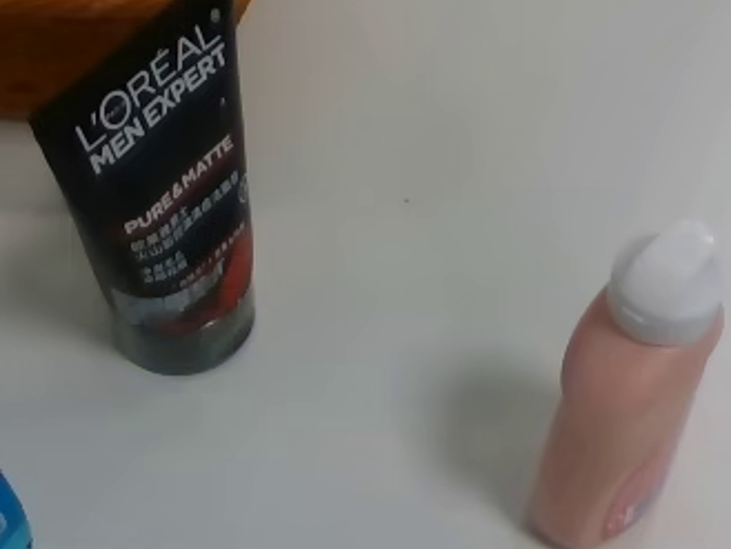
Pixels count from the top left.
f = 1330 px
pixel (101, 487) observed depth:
41.3 cm.
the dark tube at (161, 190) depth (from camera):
37.7 cm.
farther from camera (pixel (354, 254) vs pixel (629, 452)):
Pixel (354, 254).
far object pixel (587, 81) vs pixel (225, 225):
Pixel (587, 81).
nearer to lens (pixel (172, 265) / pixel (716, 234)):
Pixel (172, 265).
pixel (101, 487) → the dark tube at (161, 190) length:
10.0 cm.
